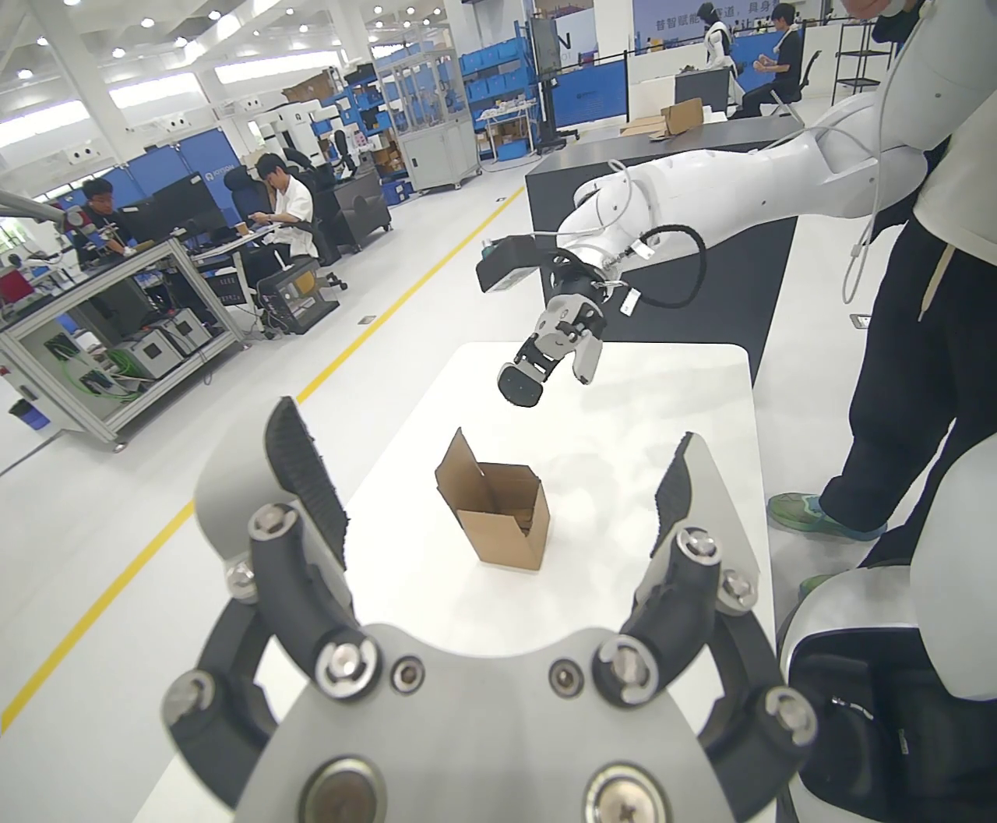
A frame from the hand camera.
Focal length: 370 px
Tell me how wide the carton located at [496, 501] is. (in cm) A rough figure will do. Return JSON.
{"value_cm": 11}
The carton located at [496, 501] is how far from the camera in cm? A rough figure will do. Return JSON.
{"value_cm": 51}
